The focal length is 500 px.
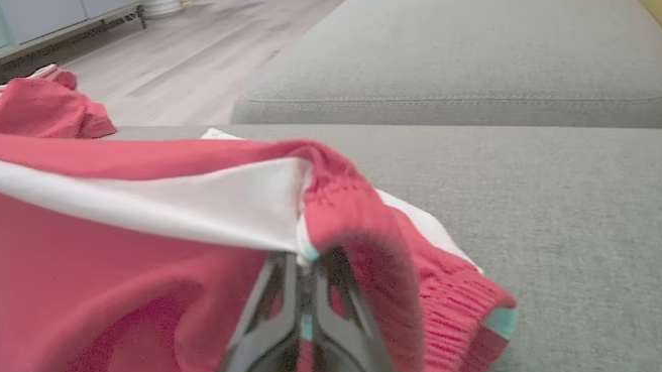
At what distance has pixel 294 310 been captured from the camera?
83 millimetres

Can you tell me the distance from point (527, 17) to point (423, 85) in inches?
8.69

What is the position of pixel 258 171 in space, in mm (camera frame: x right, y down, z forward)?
(-16, -3, 111)

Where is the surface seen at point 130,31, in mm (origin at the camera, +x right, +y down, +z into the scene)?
(-1256, -966, 3102)

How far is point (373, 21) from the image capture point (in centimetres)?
77.0

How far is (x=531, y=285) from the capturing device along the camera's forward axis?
214 mm

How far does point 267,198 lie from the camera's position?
4.30 inches

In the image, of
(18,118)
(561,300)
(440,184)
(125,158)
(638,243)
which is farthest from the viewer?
(18,118)

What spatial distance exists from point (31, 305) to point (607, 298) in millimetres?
218

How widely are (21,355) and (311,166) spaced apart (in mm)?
127

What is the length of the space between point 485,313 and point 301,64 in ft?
1.868

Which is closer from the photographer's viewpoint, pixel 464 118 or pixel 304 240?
pixel 304 240

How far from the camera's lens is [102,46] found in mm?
2766

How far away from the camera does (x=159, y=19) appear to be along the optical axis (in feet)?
10.874

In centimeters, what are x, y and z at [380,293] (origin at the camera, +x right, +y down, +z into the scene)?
(1.0, 2.3, 10.5)

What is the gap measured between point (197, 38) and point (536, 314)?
106.13 inches

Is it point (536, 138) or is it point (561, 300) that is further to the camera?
point (536, 138)

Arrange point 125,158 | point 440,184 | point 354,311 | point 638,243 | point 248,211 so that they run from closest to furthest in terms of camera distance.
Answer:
point 354,311, point 248,211, point 125,158, point 638,243, point 440,184

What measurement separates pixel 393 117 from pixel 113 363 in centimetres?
47.2

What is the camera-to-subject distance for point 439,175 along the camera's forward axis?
312mm

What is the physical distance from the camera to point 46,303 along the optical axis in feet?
0.526

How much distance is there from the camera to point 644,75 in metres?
0.531

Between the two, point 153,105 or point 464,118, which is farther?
point 153,105
